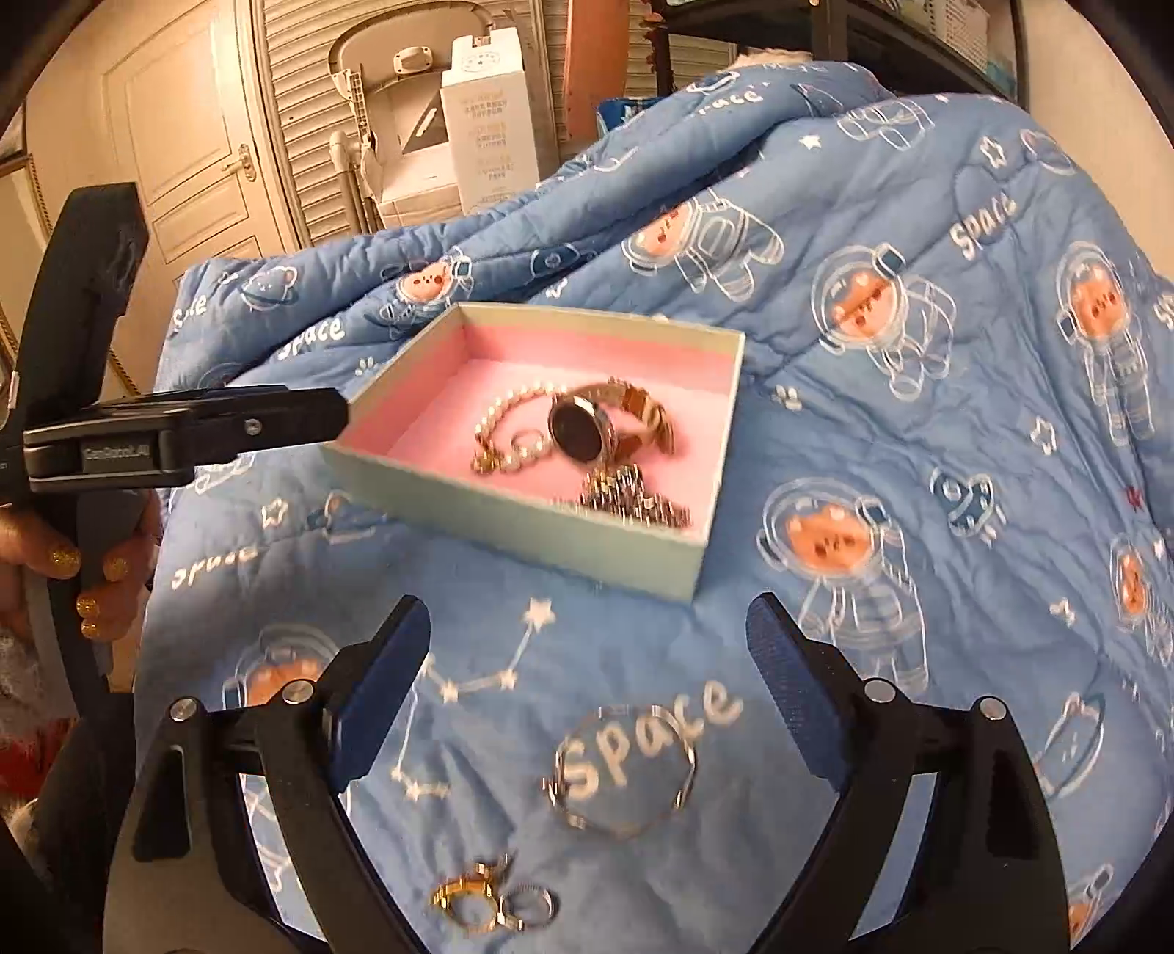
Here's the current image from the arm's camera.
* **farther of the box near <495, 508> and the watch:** The watch
